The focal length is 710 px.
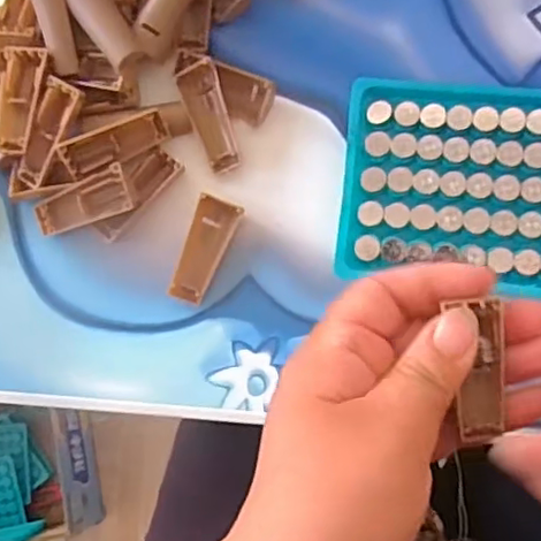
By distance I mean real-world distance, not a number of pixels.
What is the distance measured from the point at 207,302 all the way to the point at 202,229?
0.03 metres

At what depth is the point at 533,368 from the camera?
0.25 metres

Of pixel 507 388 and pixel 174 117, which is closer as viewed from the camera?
pixel 507 388

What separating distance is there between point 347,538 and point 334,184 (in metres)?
0.17

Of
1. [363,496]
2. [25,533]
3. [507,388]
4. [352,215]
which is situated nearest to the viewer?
[363,496]

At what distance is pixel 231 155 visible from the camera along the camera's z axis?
33.5cm

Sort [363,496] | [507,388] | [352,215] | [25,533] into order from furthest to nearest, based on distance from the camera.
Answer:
[25,533]
[352,215]
[507,388]
[363,496]

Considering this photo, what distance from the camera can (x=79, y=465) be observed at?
763 mm

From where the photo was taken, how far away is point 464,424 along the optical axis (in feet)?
0.82

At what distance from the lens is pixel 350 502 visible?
8.39 inches

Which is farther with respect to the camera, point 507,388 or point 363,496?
point 507,388

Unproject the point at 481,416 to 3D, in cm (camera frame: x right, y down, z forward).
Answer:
(7.5, 5.2, 25.3)

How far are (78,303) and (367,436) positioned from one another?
172 mm

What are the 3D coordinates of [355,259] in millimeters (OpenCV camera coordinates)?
(38, -4, 322)

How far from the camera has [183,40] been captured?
345 mm

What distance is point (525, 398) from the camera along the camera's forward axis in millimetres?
252

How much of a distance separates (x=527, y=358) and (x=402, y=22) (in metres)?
0.18

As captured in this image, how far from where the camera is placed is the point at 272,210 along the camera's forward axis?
1.083 ft

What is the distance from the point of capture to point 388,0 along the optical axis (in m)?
0.35

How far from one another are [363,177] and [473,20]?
9.3 cm

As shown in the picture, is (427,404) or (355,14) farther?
(355,14)

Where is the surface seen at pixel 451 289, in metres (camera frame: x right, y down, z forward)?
(0.064, 0.007, 0.256)

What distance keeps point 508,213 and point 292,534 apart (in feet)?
0.58
